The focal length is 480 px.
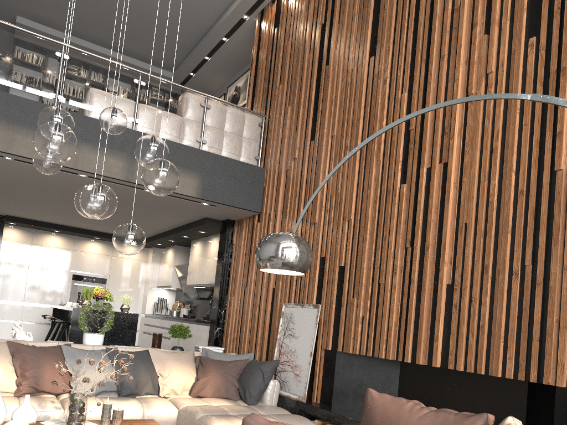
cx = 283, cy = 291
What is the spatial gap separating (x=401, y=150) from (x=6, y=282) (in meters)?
7.82

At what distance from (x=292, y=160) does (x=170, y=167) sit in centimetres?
299

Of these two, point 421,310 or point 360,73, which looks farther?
point 360,73

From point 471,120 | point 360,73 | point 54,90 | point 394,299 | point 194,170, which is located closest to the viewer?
point 471,120

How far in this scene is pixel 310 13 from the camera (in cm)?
590

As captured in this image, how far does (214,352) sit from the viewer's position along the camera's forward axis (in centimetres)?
543

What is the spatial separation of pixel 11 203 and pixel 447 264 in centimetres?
672

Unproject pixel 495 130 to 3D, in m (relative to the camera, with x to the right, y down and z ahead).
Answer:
(1.52, -1.15, 3.47)

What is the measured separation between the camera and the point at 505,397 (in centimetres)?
366

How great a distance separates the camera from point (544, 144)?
3167 millimetres

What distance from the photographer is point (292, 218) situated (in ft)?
18.8

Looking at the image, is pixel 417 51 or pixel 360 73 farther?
pixel 360 73

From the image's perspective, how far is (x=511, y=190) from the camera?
130 inches

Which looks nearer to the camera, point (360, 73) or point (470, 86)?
point (470, 86)

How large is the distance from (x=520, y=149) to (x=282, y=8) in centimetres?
465

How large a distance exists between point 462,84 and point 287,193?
8.19 ft

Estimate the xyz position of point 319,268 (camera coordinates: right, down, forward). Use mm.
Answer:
(385, -247, 5148)

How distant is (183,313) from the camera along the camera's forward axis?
372 inches

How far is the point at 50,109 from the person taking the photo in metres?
3.01

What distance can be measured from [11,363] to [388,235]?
3509mm

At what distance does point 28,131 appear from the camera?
497cm

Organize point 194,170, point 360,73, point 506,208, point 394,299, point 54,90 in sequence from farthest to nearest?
point 54,90 → point 194,170 → point 360,73 → point 394,299 → point 506,208

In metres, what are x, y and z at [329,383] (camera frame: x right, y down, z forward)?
(0.46, 0.91, 4.79)
